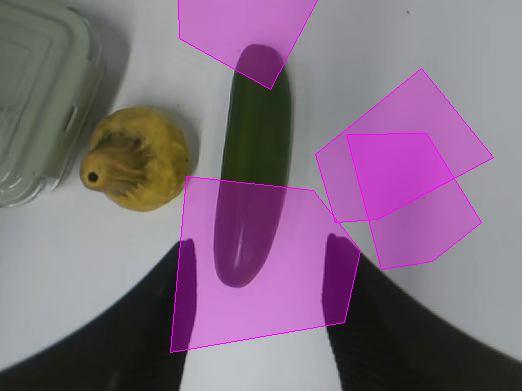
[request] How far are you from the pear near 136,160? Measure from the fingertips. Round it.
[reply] 16 cm.
